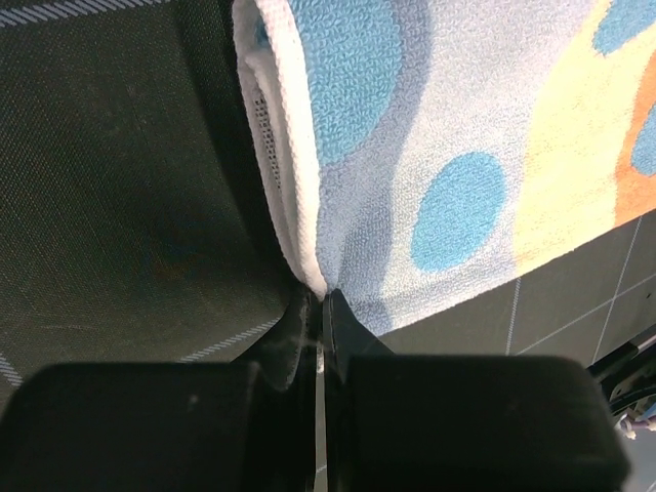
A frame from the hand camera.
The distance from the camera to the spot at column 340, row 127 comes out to 4.3 in.
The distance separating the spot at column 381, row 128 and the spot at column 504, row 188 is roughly 2.8 in.
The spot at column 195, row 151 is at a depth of 4.5 in.
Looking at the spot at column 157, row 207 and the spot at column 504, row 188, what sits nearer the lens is the spot at column 157, row 207.
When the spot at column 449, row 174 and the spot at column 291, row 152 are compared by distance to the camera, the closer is the spot at column 291, row 152.
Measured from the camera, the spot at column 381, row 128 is 4.7 in away.
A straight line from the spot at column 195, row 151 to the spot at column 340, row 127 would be 1.6 in long.
